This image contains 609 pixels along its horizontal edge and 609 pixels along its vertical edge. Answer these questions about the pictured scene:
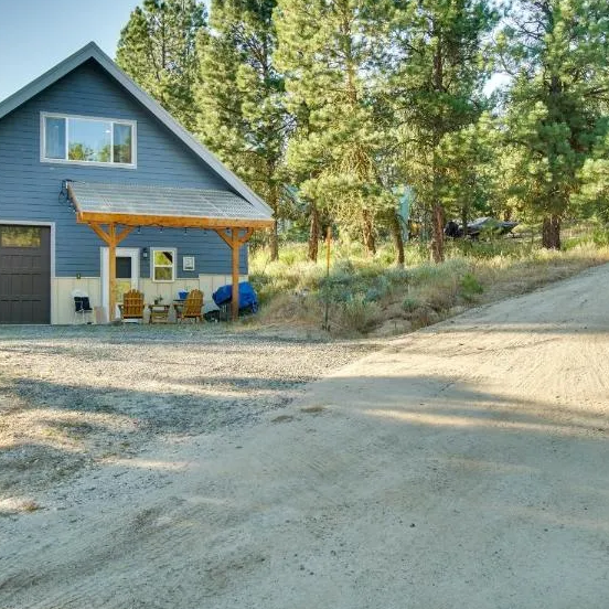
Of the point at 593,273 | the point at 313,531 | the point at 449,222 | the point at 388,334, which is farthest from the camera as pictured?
the point at 449,222

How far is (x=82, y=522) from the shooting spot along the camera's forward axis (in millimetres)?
3962

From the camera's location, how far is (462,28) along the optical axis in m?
18.8

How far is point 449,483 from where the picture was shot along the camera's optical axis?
14.5 ft

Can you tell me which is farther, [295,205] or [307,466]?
[295,205]

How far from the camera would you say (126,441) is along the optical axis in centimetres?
558

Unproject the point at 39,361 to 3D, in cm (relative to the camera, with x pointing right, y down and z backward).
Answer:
(-380, 81, -918)

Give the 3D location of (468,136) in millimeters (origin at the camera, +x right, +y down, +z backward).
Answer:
(4605, -4730, -18031)

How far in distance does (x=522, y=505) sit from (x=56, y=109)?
16.5m

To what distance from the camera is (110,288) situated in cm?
1595

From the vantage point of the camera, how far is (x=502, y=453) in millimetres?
4975

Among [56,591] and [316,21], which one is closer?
[56,591]

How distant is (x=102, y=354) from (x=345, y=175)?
12.6 metres

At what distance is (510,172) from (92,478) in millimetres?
16496

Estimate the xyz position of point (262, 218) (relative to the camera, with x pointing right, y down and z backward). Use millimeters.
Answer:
(-1113, -2239, -16788)

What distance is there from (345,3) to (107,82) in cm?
803

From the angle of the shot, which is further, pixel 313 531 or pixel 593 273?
pixel 593 273

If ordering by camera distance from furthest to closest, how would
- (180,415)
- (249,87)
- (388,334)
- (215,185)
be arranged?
(249,87) → (215,185) → (388,334) → (180,415)

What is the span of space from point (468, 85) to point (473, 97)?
1.34 feet

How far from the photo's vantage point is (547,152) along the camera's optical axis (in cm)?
1770

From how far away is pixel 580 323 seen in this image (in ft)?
31.2

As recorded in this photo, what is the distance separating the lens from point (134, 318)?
54.5 feet

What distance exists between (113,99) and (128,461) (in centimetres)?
1490
